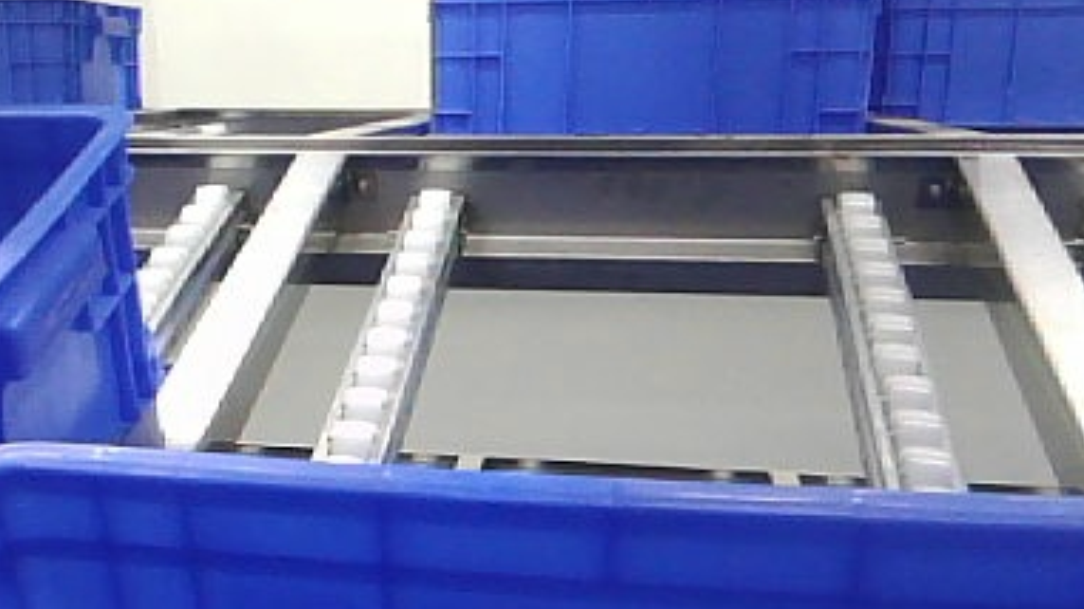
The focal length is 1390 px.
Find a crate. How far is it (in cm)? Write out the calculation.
Pixel: (655, 46)
Endpoints: (433, 48), (872, 48)
Apparent span = 872 - 433 = 439 px
Real span: about 37.5 cm
Depth = focal length * real span / apparent span = 1390 * 37.5 / 439 = 118.7 cm
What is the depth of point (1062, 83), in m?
1.402
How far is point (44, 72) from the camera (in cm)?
176.7
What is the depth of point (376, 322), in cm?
84.5
